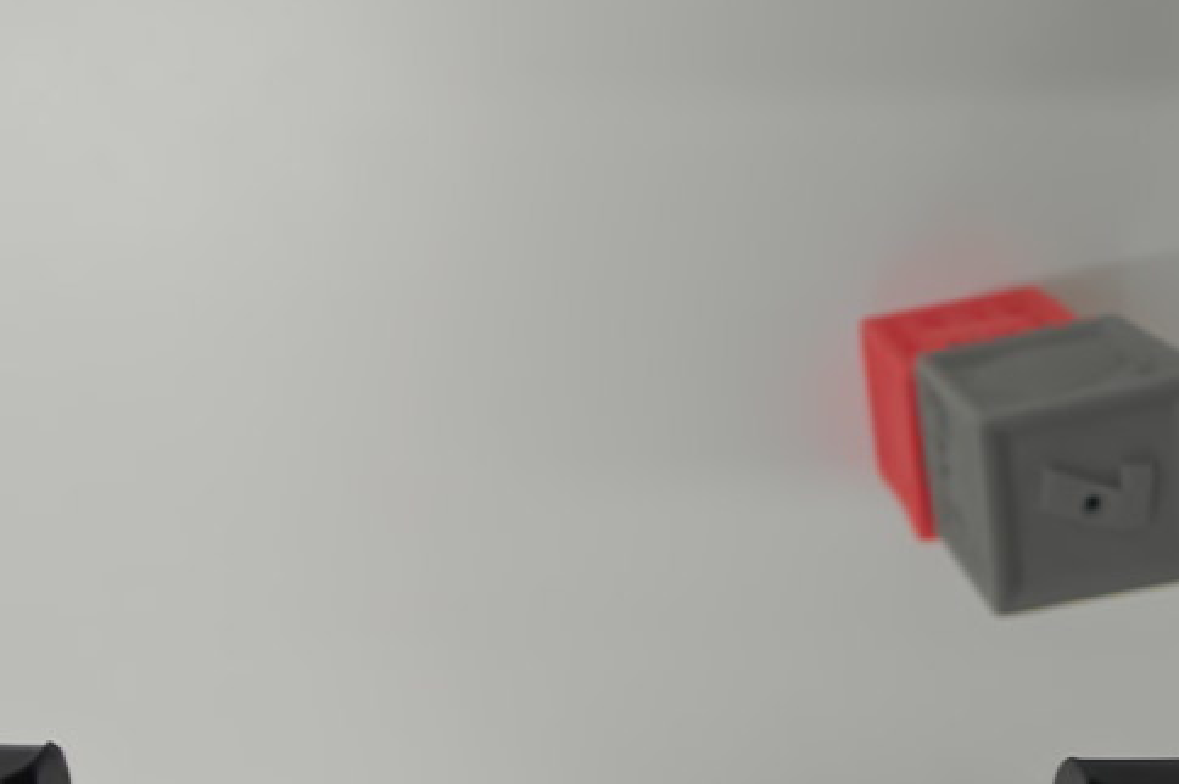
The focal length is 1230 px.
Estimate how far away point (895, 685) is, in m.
0.44
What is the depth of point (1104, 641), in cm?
43.5
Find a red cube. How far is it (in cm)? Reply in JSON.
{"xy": [900, 400], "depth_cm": 36.0}
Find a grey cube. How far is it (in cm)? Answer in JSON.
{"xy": [1070, 468], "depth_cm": 30.0}
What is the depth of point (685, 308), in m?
0.39
